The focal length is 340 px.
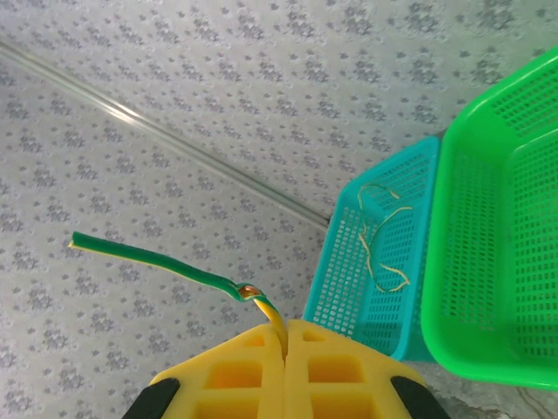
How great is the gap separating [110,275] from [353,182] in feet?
1.878

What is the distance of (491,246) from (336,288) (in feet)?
0.934

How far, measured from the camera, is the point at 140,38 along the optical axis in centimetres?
65.3

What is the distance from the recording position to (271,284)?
3.015ft

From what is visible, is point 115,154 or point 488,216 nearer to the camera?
point 488,216

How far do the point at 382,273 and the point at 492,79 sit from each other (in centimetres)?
36.2

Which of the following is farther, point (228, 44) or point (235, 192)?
point (235, 192)

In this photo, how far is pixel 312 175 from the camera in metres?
0.870

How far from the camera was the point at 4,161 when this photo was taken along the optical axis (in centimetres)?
74.2

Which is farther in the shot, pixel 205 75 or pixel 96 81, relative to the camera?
pixel 96 81

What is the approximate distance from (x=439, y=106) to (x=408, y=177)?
0.129 metres

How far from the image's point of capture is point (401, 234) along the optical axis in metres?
0.644

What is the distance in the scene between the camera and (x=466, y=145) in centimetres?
49.1

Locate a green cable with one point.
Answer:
(148, 259)

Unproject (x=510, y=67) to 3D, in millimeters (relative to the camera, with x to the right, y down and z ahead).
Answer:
(321, -198, 470)

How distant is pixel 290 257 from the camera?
966mm

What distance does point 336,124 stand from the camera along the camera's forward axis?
681 millimetres

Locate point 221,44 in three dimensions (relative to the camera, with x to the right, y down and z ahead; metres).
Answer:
(-0.105, -0.294, 0.600)
